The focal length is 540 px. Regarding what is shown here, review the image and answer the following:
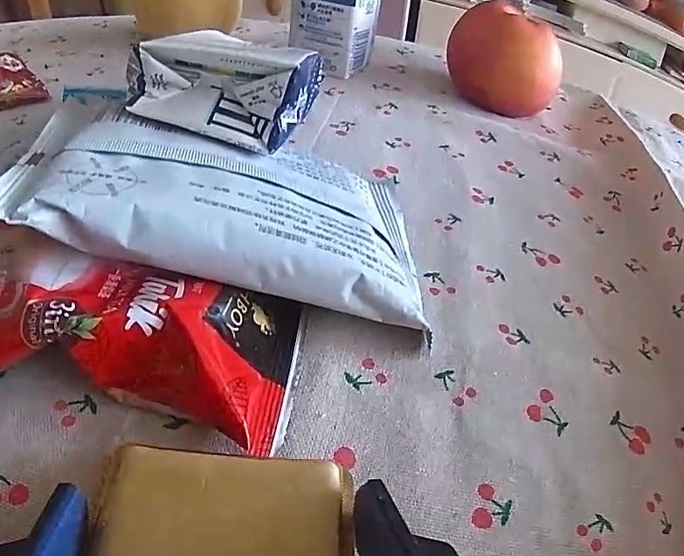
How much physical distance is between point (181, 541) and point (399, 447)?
68 millimetres

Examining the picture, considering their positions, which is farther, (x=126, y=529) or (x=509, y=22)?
(x=509, y=22)

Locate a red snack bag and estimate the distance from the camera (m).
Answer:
(153, 339), 0.129 m

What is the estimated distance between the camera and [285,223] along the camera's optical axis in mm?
154

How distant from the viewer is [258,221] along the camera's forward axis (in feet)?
0.490

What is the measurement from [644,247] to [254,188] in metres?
0.201

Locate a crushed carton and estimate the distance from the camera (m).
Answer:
(231, 86), 0.175 m

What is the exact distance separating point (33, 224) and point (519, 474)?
0.153 metres

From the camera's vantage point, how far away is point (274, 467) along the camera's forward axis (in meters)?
0.119

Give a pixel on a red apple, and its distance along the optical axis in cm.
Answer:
(507,55), 30.4 cm

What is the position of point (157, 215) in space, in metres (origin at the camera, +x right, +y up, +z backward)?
(-0.048, 0.018, -0.138)

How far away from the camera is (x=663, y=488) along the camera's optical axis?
0.148 meters

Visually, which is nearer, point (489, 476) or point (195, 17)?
point (489, 476)

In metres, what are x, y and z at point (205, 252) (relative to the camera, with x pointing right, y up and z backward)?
(-0.037, 0.007, -0.143)

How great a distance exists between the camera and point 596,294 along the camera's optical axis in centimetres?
21.2

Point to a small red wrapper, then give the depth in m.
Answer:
(4, 81), 0.264 m

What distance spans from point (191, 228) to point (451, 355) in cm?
9.1

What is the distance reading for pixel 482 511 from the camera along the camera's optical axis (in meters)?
0.134

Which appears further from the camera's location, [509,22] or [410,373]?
[509,22]

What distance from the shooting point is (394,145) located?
273 millimetres

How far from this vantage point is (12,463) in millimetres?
119
